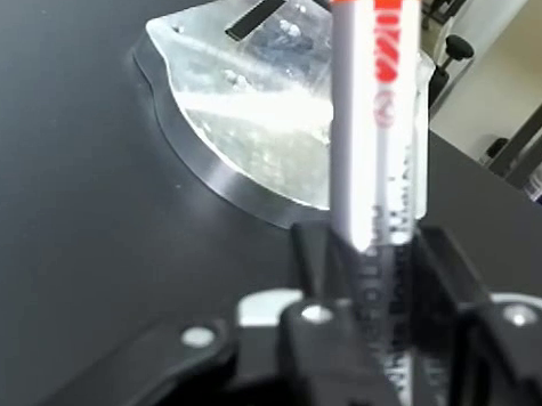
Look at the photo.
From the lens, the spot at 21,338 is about 30 centimeters away.
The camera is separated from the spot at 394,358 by 16 centimeters.
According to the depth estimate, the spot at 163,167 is 41 centimeters from the camera.
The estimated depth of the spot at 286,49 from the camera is 53 centimeters.
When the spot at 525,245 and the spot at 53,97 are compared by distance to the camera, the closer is the spot at 53,97.
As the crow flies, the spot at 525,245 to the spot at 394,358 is 41 centimeters.
